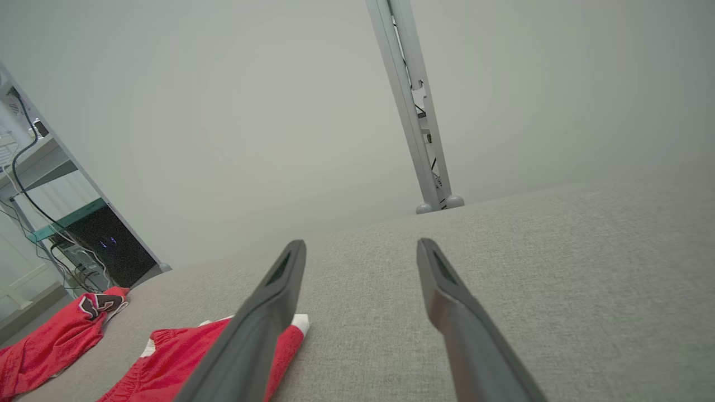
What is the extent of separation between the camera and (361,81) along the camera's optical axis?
56.0 centimetres

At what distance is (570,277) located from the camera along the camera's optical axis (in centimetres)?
20.1

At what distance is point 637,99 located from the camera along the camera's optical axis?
0.472 m

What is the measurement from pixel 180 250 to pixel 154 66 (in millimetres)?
589

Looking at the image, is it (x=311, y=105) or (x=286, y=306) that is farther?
(x=311, y=105)

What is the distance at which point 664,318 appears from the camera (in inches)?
6.03

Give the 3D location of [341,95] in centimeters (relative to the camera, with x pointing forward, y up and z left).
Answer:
(58.1, 27.3, 3.3)

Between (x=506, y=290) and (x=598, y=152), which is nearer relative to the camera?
(x=506, y=290)

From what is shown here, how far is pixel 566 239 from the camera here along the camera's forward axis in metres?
0.238

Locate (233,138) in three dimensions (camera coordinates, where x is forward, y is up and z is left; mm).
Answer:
(691, 214, 310)

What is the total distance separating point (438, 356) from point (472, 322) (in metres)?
0.132

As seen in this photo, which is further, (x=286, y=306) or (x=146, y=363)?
(x=146, y=363)

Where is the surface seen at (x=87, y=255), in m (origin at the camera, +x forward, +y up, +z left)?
(1.491, -0.176, 1.494)

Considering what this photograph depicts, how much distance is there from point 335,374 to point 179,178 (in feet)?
2.653

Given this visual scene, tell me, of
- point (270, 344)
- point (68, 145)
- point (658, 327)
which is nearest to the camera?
point (270, 344)

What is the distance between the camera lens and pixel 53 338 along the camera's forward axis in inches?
14.69

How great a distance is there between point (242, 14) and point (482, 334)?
70.0 cm

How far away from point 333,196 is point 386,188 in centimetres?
14.2

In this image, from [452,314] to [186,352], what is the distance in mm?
236

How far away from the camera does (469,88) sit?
528 mm

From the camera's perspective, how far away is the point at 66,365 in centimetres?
35.6

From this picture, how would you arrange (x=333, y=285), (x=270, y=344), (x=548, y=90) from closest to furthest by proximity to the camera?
(x=270, y=344) → (x=333, y=285) → (x=548, y=90)

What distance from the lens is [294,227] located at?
2.618 ft
